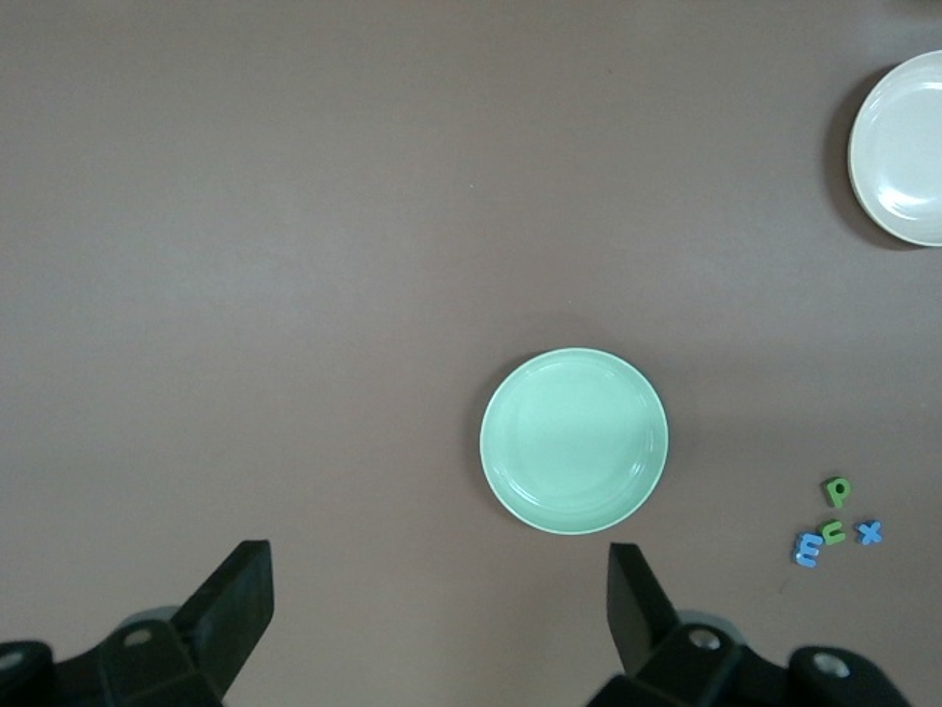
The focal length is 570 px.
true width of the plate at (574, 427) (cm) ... 19.8
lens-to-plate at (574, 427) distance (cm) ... 62.1
